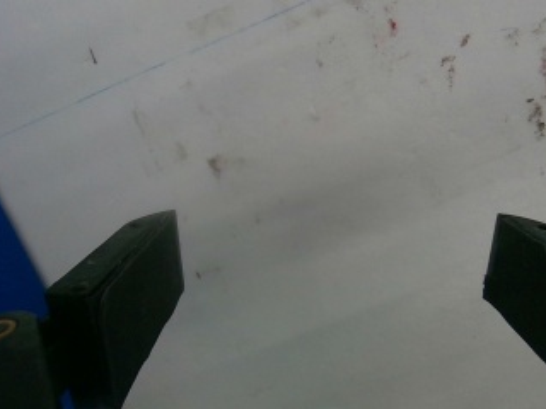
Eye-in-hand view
<question>which is deeper the spot at pixel (162, 392) or the spot at pixel (342, 19)
[A] the spot at pixel (342, 19) [B] the spot at pixel (162, 392)</question>
<answer>[B]</answer>
<question>Along the viewing direction, how far away is the spot at pixel (278, 106)?
[A] 13.4 cm [B] 7.0 cm</question>
<answer>[A]</answer>
<question>Is the spot at pixel (232, 80) more than 7.7 cm from where the picture was taken?
[A] Yes [B] No</question>
<answer>[A]</answer>
<question>Tell me the distance from the viewpoint to the spot at pixel (34, 283).
[A] 14.7 cm [B] 7.4 cm</question>
<answer>[A]</answer>
<question>Estimate the camera's range to the spot at pixel (249, 166).
[A] 13.8 cm [B] 26.8 cm [C] 7.1 cm</question>
<answer>[A]</answer>
<question>Find the distance between the spot at pixel (493, 120) and the camera.
[A] 24.3 cm [B] 86.9 cm [C] 45.9 cm [D] 12.8 cm</question>
<answer>[D]</answer>
